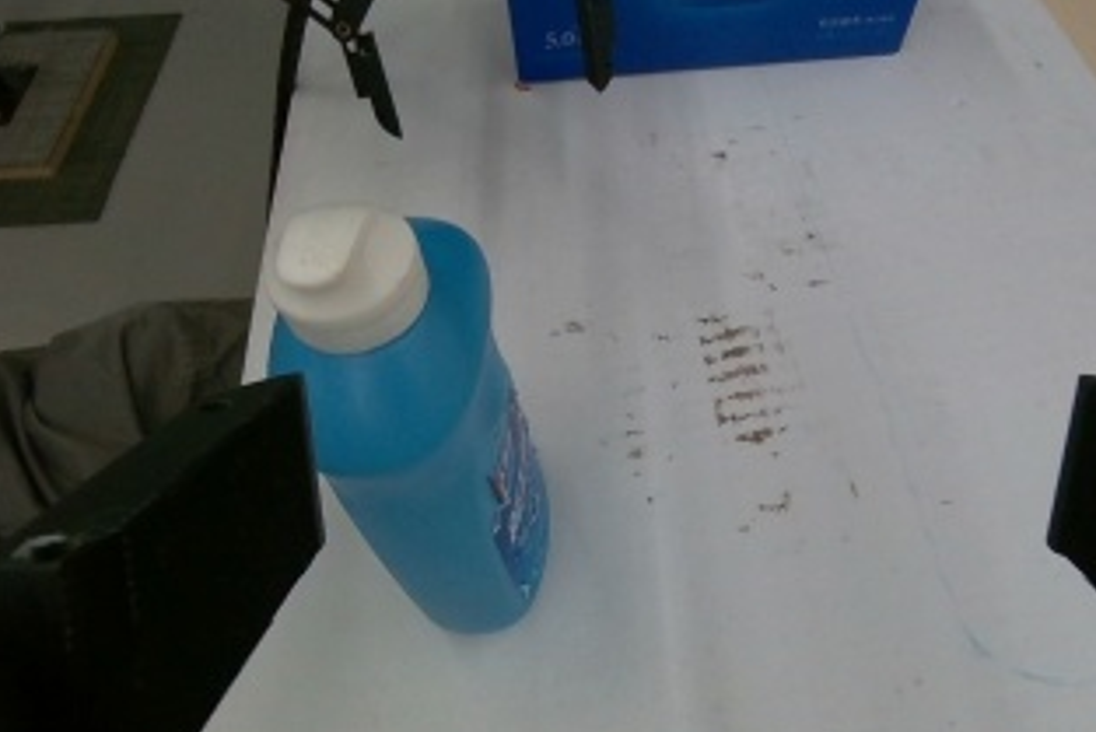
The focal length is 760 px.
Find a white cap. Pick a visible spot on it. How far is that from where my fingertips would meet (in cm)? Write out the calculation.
Where the fingertips would meet: at (671, 401), depth ≈ 11.2 cm
White cap: at (341, 274), depth ≈ 15.1 cm
Ahead = object depth - fingertip depth = 15.1 - 11.2 = 3.9 cm
Right of the fingertips ≈ -6.3 cm
Down from the fingertips ≈ -2.3 cm
Distance = √(ahead² + right² + down²) = √(3.9² + (-6.3)² + (-2.3)²) = 7.8 cm
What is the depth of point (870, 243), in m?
0.40
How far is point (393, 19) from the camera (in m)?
0.53
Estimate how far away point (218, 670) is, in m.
0.07
